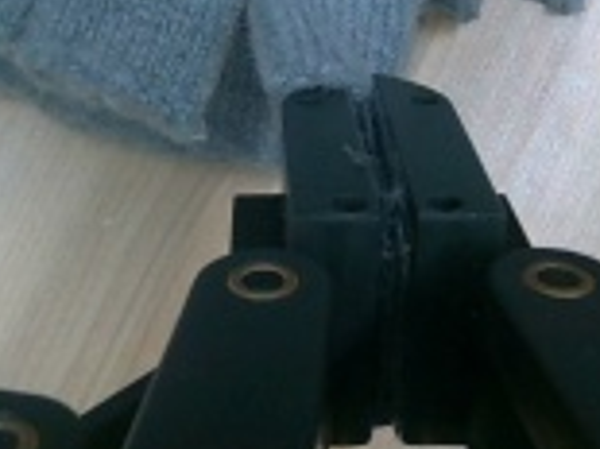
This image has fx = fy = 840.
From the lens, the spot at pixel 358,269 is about 0.085 m away.
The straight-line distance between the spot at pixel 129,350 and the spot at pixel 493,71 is 0.091 m.
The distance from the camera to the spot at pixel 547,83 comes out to 0.172 m.
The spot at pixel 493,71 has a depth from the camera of 0.171 m.
